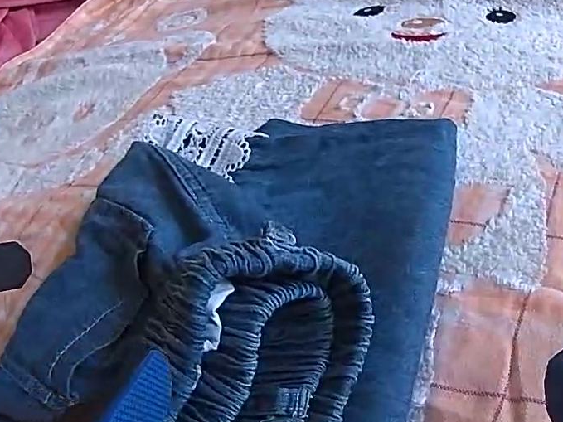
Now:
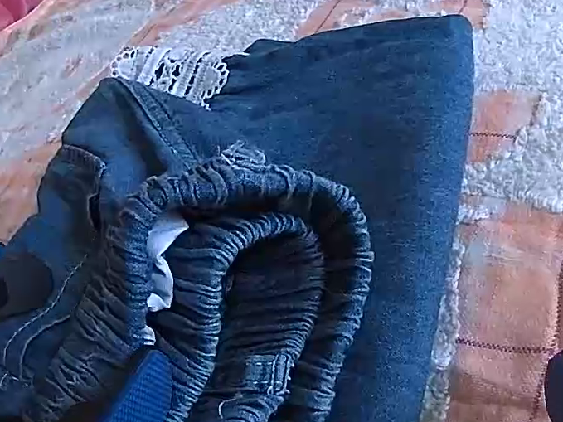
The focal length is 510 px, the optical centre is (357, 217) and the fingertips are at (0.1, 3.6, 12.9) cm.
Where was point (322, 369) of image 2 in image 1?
[334, 400]
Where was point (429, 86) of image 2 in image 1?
[420, 181]
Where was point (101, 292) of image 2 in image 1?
[161, 334]
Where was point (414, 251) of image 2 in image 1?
[402, 315]
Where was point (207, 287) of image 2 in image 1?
[250, 333]
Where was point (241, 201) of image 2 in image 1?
[278, 273]
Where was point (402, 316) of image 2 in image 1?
[392, 364]
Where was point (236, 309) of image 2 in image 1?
[263, 351]
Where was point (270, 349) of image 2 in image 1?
[294, 384]
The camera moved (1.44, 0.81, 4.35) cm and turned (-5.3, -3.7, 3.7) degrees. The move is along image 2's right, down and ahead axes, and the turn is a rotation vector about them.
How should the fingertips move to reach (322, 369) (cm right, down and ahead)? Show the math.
Same point in image 1: (334, 400)
Lens distortion: small
Corrected for the turn = (334, 400) rotated by (5.3, 3.7, -3.7) degrees = (377, 348)
Parallax in x = 377 - 322 = 55 px
Pixels from centre = 377 - 357 = 20 px
Depth = (focal length * move right - pixels from centre * move ahead) / parallax = (510 * 1.44 - 20 * 4.35) / 55 = (734.4 - 87) / 55 = 647.4 / 55 = 11.8 cm
Right of the camera = (x - centre x) * depth / focal length = (322 - 357) * 11.8 / 510 = -0.8 cm
Down from the camera = (y - centre y) * depth / focal length = (369 - 217) * 11.8 / 510 = 3.5 cm
Offset = (right, down, depth) - fingertips = (-0.8, 3.5, 11.8) - (0.1, 3.6, 12.9) = (-0.9, -0.1, -1.1) cm
Between the fingers? yes
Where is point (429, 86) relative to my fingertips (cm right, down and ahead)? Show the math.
Same point in image 1: (420, 181)
Lens distortion: too large to triangulate
Depth ≈ 17.3 cm
Right of the camera ≈ 2.5 cm
Down from the camera ≈ -4.6 cm
Offset = (right, down, depth) - fingertips = (2.5, -4.6, 17.3) - (0.1, 3.6, 12.9) = (2.4, -8.2, 4.4) cm
Between the fingers? no
